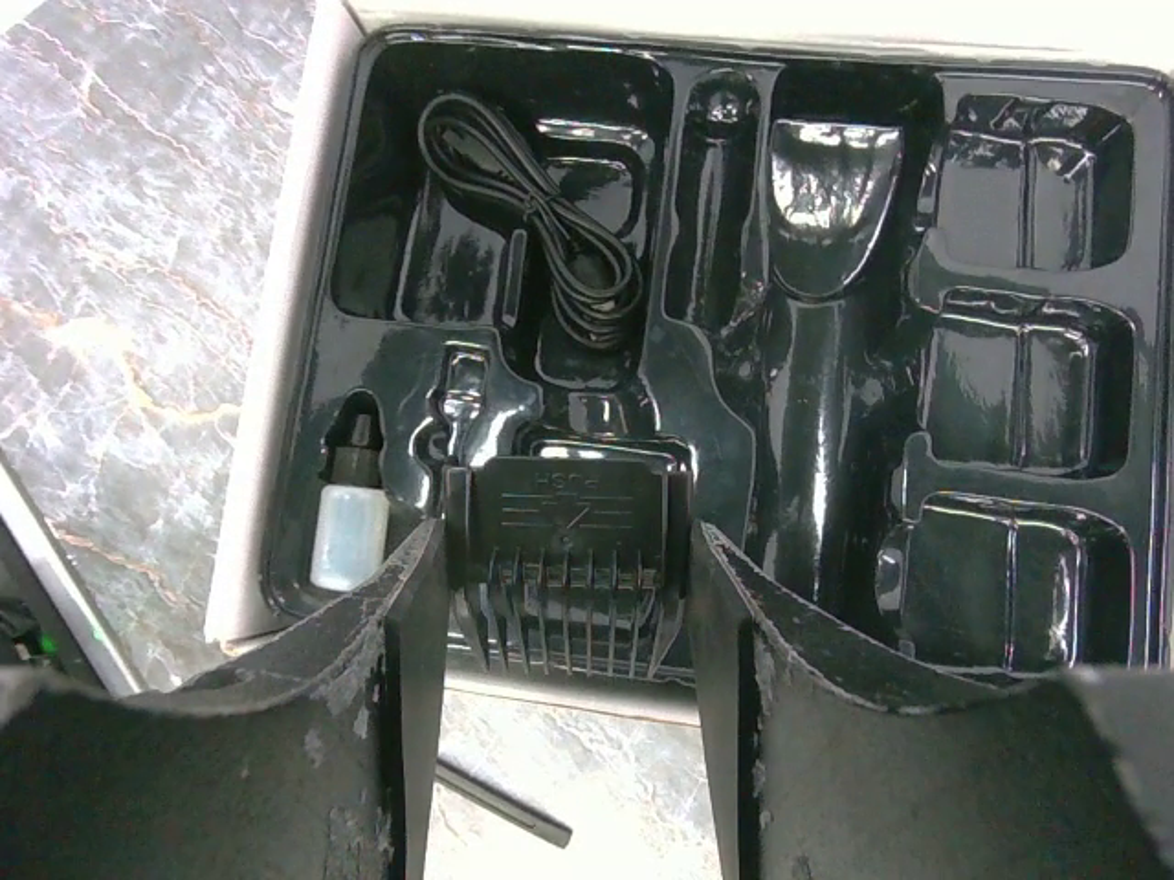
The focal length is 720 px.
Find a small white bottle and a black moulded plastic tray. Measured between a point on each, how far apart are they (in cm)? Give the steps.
Small white bottle: pixel (353, 508), depth ≈ 21.7 cm
Black moulded plastic tray: pixel (894, 356), depth ≈ 22.1 cm
Offset across the image ≈ 17.2 cm
Depth offset = 22.1 − 21.7 = 0.4 cm
Straight-line distance = √(offset across the image² + depth offset²) = √(17.2² + 0.4²) = 17.2 cm
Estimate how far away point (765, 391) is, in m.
0.227
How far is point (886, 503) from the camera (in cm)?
21.6
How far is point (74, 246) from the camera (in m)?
0.293
